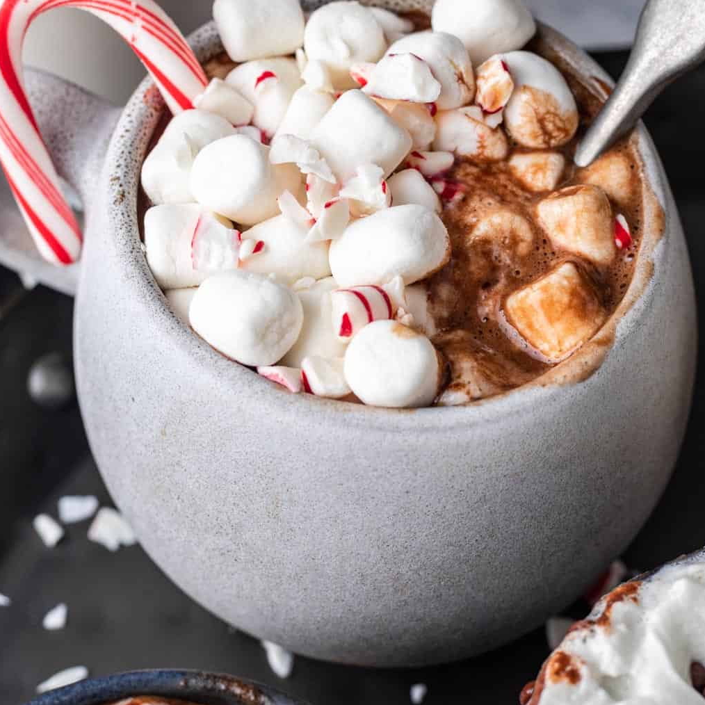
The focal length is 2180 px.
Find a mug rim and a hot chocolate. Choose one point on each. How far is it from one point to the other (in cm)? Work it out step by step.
Mug rim: at (333, 410), depth: about 30.9 cm
Hot chocolate: at (389, 199), depth: about 32.8 cm
Difference in the image plane: about 3.1 cm
Depth difference = 32.8 - 30.9 = 1.9 cm
Total distance = sqrt(difference in the image plane^2 + depth difference^2) = sqrt(3.1^2 + 1.9^2) = 3.6 cm
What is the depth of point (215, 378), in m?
0.312
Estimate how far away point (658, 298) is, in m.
0.322
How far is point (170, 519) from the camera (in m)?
0.334
